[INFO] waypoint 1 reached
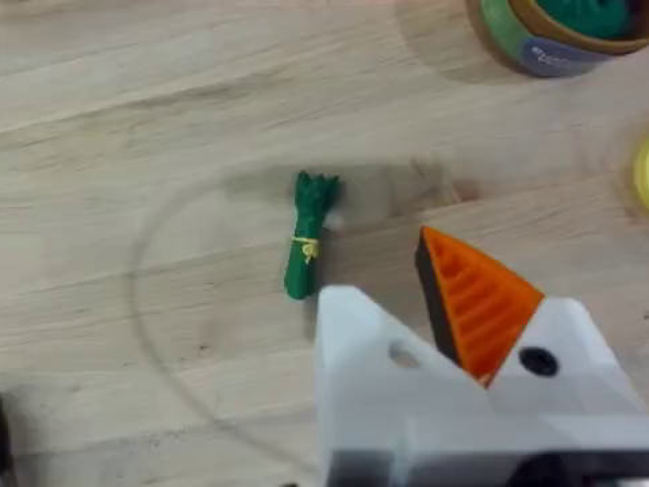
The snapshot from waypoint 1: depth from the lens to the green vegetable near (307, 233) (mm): 398
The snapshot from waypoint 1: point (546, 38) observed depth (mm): 356
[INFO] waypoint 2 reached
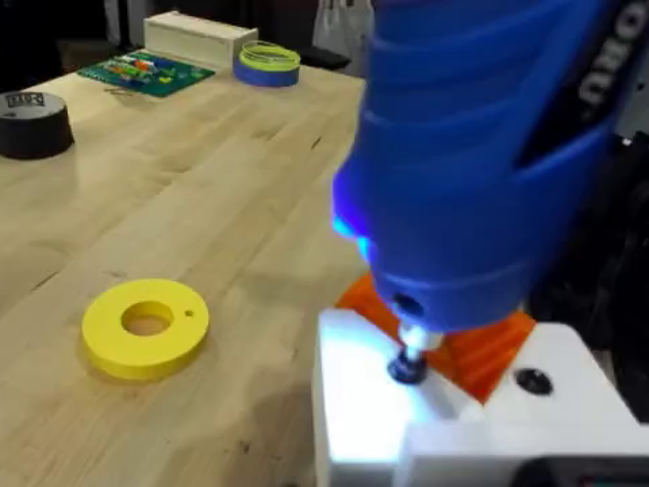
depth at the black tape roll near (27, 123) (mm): 519
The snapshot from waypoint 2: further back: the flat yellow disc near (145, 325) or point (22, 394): flat yellow disc near (145, 325)
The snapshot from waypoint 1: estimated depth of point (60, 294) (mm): 411
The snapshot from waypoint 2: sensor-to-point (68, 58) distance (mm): 2327
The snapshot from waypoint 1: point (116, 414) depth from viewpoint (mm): 402
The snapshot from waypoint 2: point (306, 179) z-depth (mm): 601
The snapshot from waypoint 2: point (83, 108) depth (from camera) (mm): 669
